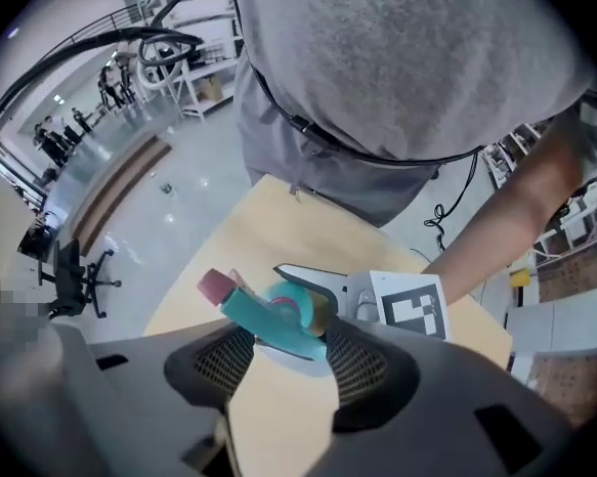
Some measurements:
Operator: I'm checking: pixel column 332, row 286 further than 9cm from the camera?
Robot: yes
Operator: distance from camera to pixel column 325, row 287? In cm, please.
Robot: 18.8cm
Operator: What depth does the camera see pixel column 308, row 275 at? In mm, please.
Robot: 200mm
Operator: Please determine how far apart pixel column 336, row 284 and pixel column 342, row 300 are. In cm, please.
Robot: 2.2cm
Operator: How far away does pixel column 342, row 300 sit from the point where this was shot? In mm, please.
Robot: 171mm
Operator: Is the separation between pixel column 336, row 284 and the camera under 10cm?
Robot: no
